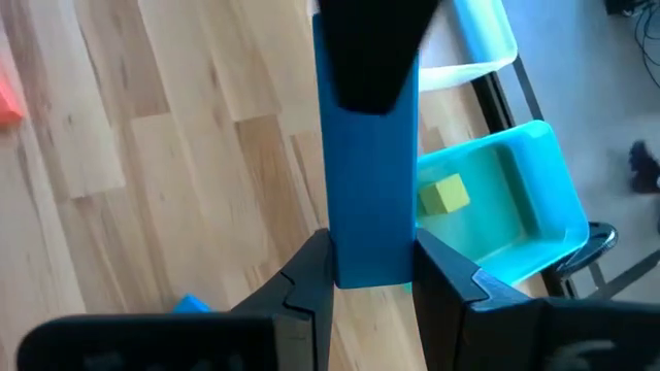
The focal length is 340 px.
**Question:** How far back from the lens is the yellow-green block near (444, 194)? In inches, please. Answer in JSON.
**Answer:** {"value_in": 12.2}

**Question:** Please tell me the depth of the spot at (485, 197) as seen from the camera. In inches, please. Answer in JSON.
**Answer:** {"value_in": 14.5}

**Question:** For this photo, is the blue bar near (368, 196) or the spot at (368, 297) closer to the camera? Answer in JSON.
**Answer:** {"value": "blue bar near (368, 196)"}

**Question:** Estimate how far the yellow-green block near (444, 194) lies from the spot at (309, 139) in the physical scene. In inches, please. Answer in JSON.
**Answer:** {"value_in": 5.3}

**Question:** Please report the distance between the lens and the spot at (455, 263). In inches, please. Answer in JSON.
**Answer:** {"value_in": 3.1}

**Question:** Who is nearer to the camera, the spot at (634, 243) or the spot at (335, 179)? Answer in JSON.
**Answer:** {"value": "spot at (335, 179)"}

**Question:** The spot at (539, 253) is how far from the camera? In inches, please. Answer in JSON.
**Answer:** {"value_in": 13.1}

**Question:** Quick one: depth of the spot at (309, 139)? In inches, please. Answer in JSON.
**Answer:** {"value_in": 12.1}

